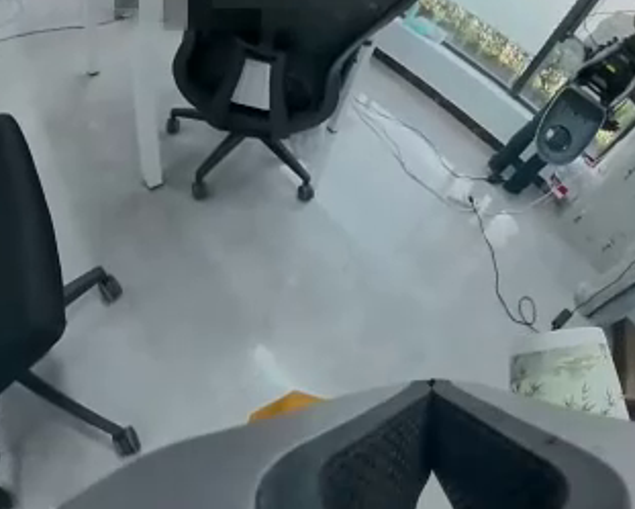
1. Check the photo: how much farther is point 378,142 than point 356,184 in centimeters? Reply in plain English.
Roughly 26.6 centimeters.
2. I want to know how far point 552,356 is from point 339,66. [centimeters] Reply in plain English.
Straight line: 85.3 centimeters.
3. Depth of point 274,340 from the viewer in centimeters? Reply in plain English.
Point 274,340 sits about 89.2 centimeters away.
4. Can you tell how far point 552,356 is from the camera in centimeters? Reply in plain English.
11.4 centimeters or so.
5. How far apart are point 282,125 and point 356,184 in real space, point to point in centimeters? Reply in plain English.
Around 55.1 centimeters.
6. Could you work out the distance between point 274,340 and point 421,281 in centimeters? Reply in plain English.
Just about 58.7 centimeters.
7. Is point 339,66 nearer the camera than point 421,281 is? Return a boolean.
true
